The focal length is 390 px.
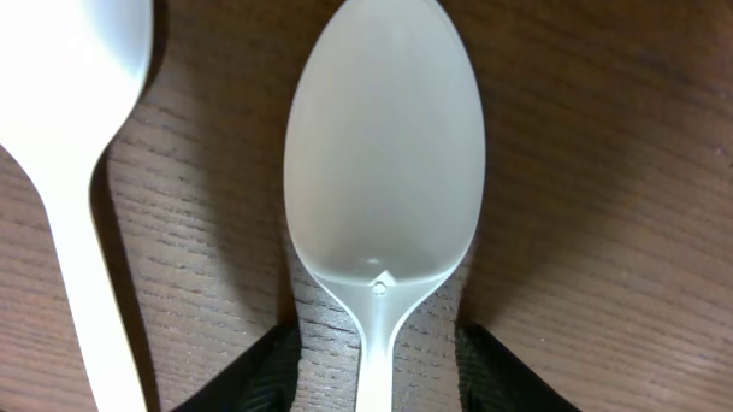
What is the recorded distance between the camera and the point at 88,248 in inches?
3.17

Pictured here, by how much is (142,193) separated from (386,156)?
48 mm

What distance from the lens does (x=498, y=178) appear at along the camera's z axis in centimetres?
7.7

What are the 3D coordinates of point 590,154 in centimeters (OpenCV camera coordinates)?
(4.3, -1.0, 7.5)

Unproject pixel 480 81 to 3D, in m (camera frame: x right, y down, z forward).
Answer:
(0.020, -0.022, 0.068)

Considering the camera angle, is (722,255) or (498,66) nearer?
(498,66)

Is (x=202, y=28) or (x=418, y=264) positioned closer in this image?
(x=202, y=28)

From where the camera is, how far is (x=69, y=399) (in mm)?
105

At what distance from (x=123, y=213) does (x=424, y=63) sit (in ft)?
0.213

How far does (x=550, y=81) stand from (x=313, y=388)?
0.092 meters

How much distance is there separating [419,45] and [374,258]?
0.142 feet

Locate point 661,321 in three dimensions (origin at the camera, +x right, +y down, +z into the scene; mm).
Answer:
(74, 29, 96)

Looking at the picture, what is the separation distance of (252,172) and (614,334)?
0.317 feet

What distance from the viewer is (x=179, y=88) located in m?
0.067

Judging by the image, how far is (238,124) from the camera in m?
0.071

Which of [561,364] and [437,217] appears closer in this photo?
[437,217]

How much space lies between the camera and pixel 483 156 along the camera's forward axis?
0.073m

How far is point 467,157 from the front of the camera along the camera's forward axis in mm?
73

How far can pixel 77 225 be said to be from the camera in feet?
0.255

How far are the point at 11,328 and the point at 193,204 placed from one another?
0.058 meters

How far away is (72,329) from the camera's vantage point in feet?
0.305
